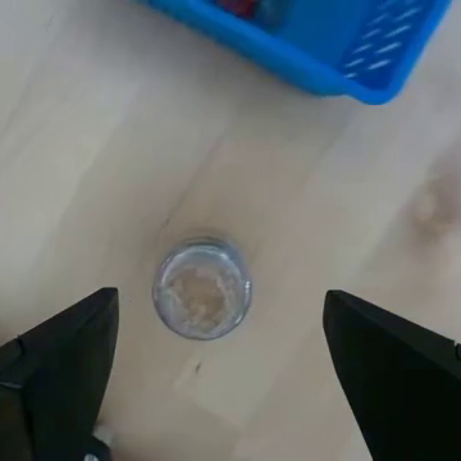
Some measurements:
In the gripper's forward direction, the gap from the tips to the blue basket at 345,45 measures 119 mm.
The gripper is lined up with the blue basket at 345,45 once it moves 67 mm right and 73 mm up.
